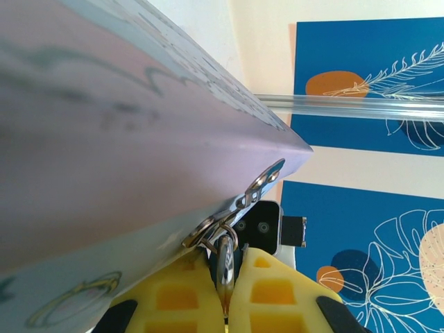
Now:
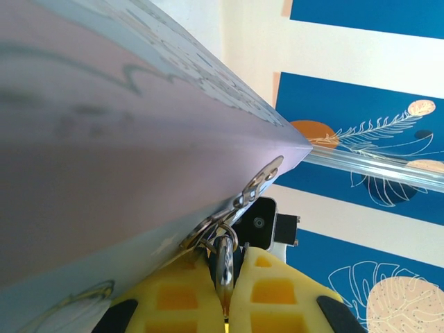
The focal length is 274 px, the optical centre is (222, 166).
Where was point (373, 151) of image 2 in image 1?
[409, 92]
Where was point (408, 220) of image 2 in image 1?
out of view
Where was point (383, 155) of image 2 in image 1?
[421, 94]
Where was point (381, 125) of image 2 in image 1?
[417, 62]
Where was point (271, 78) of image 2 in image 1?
[287, 31]
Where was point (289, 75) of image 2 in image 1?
[307, 25]
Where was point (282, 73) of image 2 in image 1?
[299, 24]
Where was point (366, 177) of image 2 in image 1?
[404, 123]
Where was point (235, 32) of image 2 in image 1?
out of view
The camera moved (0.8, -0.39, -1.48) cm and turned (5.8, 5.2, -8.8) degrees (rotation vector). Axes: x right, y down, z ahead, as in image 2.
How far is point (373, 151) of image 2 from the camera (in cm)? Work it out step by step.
Same point in image 1: (409, 92)
Lens distortion: small
With the camera's turn undone = (409, 92) rotated by (-5.8, -5.2, 8.8) degrees = (378, 150)
Shift in x = 378 - 373 = 5 px, too small to triangulate
Depth by eye ≈ 75.5 cm
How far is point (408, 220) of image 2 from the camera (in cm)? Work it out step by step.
Same point in image 1: out of view, so can't triangulate
Depth by eye ≈ 72.4 cm
